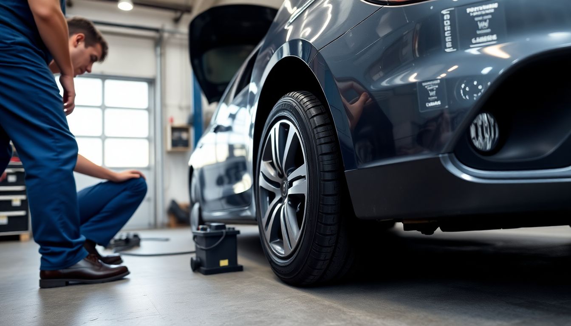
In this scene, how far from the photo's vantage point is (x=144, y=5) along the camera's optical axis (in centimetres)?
811

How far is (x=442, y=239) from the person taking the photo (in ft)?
9.33

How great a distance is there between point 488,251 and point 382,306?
1275 mm

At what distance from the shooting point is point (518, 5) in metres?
0.95

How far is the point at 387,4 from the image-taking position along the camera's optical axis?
1090 mm

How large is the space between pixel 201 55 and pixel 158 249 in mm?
1510

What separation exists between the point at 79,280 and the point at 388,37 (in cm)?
146

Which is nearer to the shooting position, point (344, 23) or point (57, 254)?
point (344, 23)

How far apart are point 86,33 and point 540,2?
6.04 ft

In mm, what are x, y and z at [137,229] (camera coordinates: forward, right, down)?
(7738, -2615, 1171)

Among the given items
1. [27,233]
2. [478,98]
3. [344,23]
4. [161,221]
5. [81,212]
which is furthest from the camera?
[161,221]

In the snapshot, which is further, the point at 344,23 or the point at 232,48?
the point at 232,48

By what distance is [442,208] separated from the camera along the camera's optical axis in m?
1.00

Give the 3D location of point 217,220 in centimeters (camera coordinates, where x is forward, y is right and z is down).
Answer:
(269, -41, 35)

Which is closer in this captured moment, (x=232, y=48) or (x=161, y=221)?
(x=232, y=48)

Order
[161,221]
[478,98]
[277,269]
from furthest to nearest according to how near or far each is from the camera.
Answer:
[161,221] > [277,269] > [478,98]

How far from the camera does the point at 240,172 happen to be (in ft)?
6.90

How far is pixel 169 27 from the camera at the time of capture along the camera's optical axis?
28.0 ft

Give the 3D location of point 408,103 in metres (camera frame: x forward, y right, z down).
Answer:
(1.04, 0.29, -0.14)

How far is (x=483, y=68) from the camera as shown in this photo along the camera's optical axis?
0.94 metres

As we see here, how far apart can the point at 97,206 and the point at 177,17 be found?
719cm

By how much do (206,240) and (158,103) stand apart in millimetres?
6843

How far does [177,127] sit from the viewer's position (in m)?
8.05
